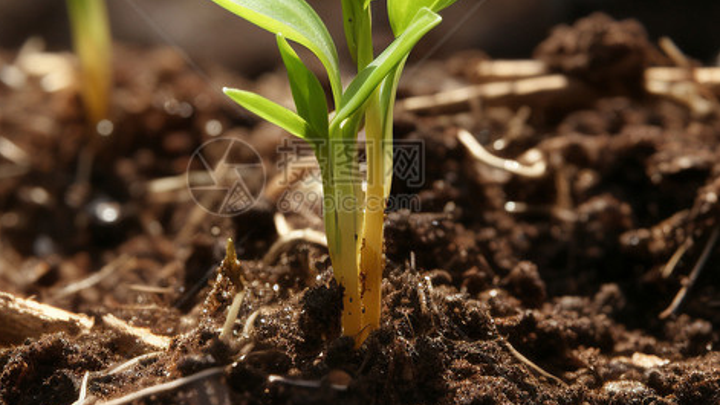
Comparing the yellow-green stem seen at column 367, row 199 and the thin twig seen at column 655, row 83, the smaller distance from the camera belongs to the yellow-green stem.
Side to side, the width of the yellow-green stem seen at column 367, row 199 is about 0.4 cm.
Judging from the image, the yellow-green stem seen at column 367, row 199 is about 4.2 cm long.
